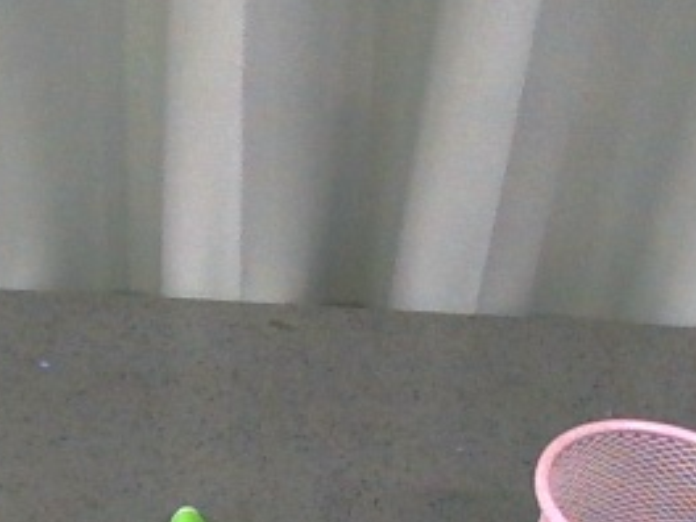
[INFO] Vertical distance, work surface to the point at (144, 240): 2.0 centimetres
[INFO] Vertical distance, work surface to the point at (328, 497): 0.0 centimetres
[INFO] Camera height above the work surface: 32.2 centimetres
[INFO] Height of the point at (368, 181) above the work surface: 7.0 centimetres
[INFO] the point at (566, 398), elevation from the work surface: 0.0 centimetres
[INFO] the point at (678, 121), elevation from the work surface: 12.0 centimetres
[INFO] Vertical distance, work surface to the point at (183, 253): 3.0 centimetres
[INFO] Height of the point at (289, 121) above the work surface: 12.1 centimetres
